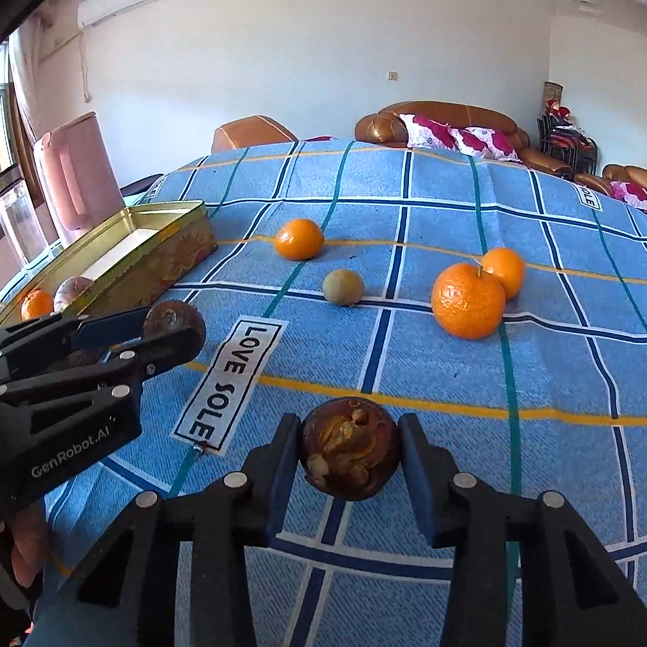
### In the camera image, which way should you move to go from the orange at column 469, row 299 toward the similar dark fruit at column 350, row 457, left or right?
left

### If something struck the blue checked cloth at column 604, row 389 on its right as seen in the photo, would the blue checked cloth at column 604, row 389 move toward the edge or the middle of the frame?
the middle

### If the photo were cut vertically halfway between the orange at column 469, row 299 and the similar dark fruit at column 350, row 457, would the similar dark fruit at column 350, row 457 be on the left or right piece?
left

